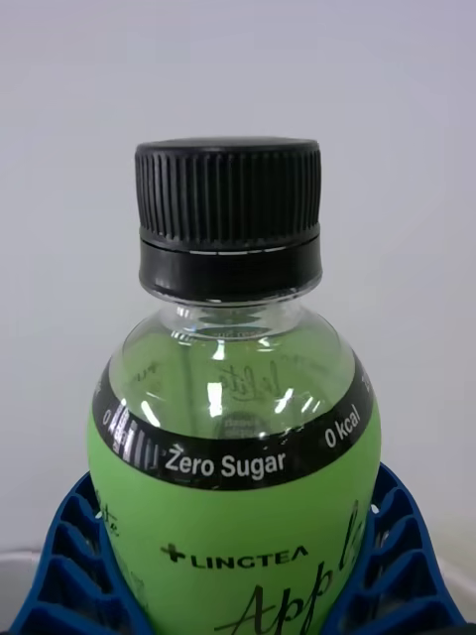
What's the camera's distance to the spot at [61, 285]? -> Around 23.2 centimeters.
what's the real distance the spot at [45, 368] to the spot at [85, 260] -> Around 7.5 centimeters.
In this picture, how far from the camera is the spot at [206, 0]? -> Around 19.9 centimeters.
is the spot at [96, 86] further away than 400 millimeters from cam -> No.
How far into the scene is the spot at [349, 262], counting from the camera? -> Around 21.7 centimeters.
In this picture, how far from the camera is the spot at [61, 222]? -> Around 22.4 centimeters.
